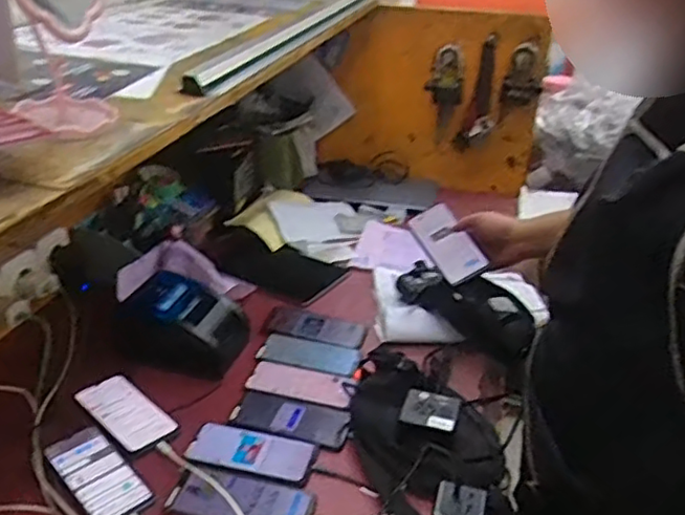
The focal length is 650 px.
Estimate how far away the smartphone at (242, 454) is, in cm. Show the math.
Edge pixels: (192, 441), (311, 466)
True span across the line of sight ≈ 16.0 cm
Span in pixels = √((311 − 192)² + (466 − 441)²) = 122 px
Depth = focal length × true span / span in pixels = 650 × 16.0 / 122 = 85.2 cm
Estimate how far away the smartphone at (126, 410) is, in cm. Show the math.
Edge pixels: (97, 384), (156, 444)
True span across the line of sight ≈ 11.9 cm
Span in pixels = √((156 − 97)² + (444 − 384)²) = 84 px
Depth = focal length × true span / span in pixels = 650 × 11.9 / 84 = 92.1 cm
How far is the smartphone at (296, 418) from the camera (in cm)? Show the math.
Edge pixels: (234, 409), (348, 435)
True span across the line of sight ≈ 16.3 cm
Span in pixels = √((348 − 234)² + (435 − 409)²) = 117 px
Depth = focal length × true span / span in pixels = 650 × 16.3 / 117 = 90.6 cm
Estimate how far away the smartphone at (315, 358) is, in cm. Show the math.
Edge pixels: (262, 346), (358, 365)
True span across the line of sight ≈ 16.0 cm
Span in pixels = √((358 − 262)² + (365 − 346)²) = 98 px
Depth = focal length × true span / span in pixels = 650 × 16.0 / 98 = 106.1 cm
